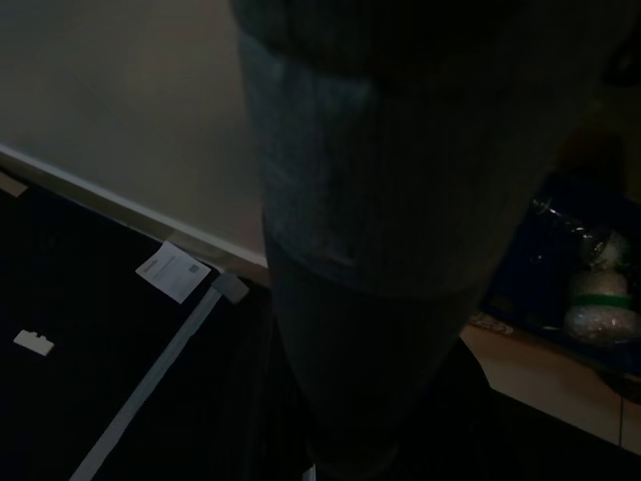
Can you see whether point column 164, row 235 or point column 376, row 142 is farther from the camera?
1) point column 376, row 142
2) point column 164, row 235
2) point column 164, row 235

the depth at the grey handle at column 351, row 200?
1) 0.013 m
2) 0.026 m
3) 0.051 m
3) 0.051 m

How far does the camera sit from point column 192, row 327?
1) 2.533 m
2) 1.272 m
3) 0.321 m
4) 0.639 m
4) 0.639 m

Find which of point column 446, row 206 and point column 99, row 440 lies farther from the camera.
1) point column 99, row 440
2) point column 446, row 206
1) point column 99, row 440

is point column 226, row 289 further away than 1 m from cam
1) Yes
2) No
2) No

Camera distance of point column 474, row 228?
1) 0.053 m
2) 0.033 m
1) 0.053 m

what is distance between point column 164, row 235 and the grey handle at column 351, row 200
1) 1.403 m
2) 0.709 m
2) 0.709 m

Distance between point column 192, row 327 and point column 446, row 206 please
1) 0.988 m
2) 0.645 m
2) 0.645 m

